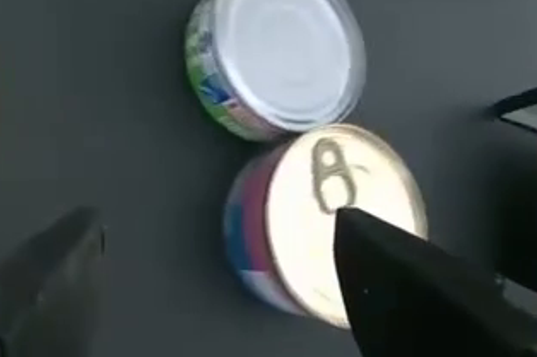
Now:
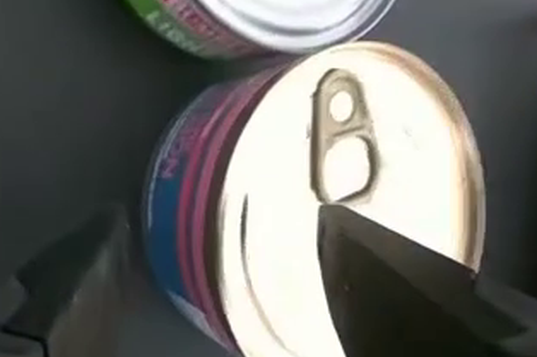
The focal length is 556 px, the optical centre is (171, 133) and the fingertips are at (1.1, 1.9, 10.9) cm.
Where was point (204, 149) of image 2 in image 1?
[255, 187]
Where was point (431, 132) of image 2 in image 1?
[381, 170]
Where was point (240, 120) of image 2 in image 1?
[273, 170]
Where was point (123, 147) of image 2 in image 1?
[210, 191]
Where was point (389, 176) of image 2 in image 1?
[360, 194]
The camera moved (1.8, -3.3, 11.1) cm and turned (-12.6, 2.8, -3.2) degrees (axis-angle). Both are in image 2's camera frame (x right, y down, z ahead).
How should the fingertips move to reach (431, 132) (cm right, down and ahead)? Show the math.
In image 1: (381, 170)
Lens distortion: small
With the camera's turn undone = (381, 170) rotated by (12.6, -2.8, 3.2) degrees = (353, 58)
Shift in x = 353 - 431 = -78 px
Pixels from centre = 353 - 171 = 182 px
Depth = (focal length × move right - pixels from centre × move ahead) / shift = (556 × 1.8 - 182 × 11.1) / (-78) = (1000.8 - 2020.2) / (-78) = -1019.4 / (-78) = 13.1 cm
Right of the camera = (x - centre x) × depth / focal length = (431 - 171) × 13.1 / 556 = 6.1 cm
Down from the camera = (y - centre y) × depth / focal length = (132 - 133) × 13.1 / 556 = 0.0 cm
Offset = (right, down, depth) - fingertips = (6.1, 0.0, 13.1) - (1.1, 1.9, 10.9) = (5.0, -1.9, 2.2) cm
Between the fingers? no
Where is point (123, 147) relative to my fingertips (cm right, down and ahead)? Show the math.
In image 1: (210, 191)
Lens distortion: small
With the camera's turn undone = (210, 191) rotated by (12.6, -2.8, 3.2) degrees = (183, 70)
Shift in y = 70 - 147 = -77 px
Pixels from centre = 70 - 133 = -63 px
Depth = (focal length × move down - pixels from centre × move ahead) / shift = (556 × (-3.3) - (-63) × 11.1) / (-77) = (-1834.8 - (-699.3)) / (-77) = -1135.5 / (-77) = 14.7 cm
Right of the camera = (x - centre x) × depth / focal length = (123 - 171) × 14.7 / 556 = -1.3 cm
Down from the camera = (y - centre y) × depth / focal length = (147 - 133) × 14.7 / 556 = 0.4 cm
Offset = (right, down, depth) - fingertips = (-1.3, 0.4, 14.7) - (1.1, 1.9, 10.9) = (-2.4, -1.5, 3.8) cm
Between the fingers? no
